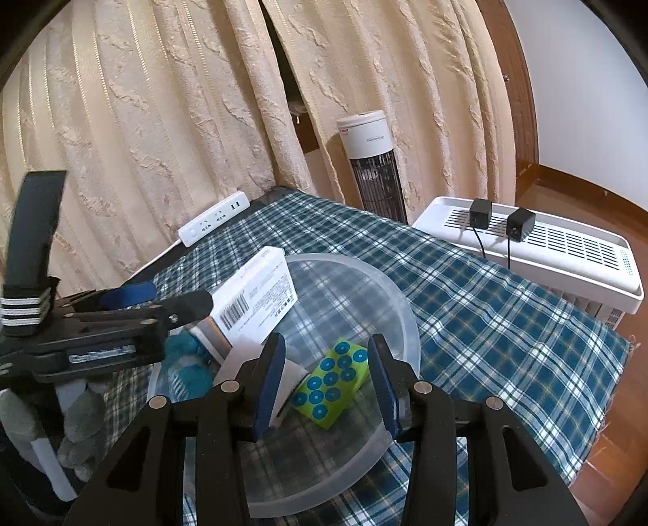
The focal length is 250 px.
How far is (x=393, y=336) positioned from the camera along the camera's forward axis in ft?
0.578

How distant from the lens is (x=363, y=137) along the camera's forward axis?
491 mm

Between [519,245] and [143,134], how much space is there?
80.3cm

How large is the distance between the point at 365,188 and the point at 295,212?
0.850 ft

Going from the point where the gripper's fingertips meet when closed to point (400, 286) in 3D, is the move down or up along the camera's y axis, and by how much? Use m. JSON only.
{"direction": "up", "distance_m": 0.025}

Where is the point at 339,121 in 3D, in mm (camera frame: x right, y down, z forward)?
(35, -353, 501)

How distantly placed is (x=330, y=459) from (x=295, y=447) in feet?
0.084

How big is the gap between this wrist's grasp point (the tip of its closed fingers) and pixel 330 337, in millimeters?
71

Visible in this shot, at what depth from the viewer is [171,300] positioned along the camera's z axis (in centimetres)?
13.1

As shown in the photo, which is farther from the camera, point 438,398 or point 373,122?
point 373,122

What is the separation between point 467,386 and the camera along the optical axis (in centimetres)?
12.5

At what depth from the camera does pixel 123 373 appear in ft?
0.792

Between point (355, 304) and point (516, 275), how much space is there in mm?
148

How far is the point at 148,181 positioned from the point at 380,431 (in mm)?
620

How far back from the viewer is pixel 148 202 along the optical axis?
1.513 feet

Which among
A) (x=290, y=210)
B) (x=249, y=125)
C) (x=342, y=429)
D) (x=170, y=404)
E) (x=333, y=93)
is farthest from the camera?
(x=333, y=93)

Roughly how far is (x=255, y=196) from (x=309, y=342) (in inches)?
19.64

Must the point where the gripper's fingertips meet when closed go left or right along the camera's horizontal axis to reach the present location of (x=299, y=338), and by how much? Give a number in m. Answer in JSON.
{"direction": "left", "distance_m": 0.022}

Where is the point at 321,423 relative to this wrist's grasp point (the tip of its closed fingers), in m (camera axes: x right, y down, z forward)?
(-0.003, 0.053, 0.001)

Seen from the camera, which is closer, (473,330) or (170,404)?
(170,404)

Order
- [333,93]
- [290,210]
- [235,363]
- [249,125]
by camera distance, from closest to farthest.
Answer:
[235,363] < [290,210] < [249,125] < [333,93]

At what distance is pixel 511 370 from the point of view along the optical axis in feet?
0.383

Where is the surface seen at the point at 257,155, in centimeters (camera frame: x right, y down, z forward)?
(-16.2, -28.5, 54.0)

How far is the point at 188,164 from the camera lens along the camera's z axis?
473 millimetres

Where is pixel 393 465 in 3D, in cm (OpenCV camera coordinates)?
(3.9, 10.8, 10.7)

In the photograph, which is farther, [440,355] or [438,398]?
[440,355]

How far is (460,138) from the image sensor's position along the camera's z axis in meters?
0.699
